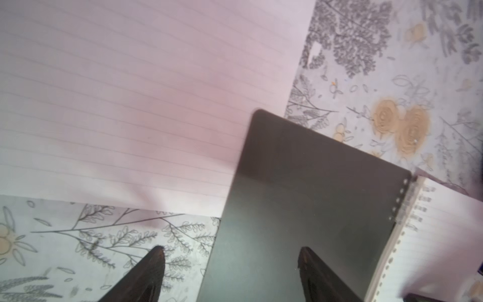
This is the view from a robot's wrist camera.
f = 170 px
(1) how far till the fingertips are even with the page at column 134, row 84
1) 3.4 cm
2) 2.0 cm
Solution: 1
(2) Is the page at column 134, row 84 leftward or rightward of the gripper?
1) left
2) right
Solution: 1
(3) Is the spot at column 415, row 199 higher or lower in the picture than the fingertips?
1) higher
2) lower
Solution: 1
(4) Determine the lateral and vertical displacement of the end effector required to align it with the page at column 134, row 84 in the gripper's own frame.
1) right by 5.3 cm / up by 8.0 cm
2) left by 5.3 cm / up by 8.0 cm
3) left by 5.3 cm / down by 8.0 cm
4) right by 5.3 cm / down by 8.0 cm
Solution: 2
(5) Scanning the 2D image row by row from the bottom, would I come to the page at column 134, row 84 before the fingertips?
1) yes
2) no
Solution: 2
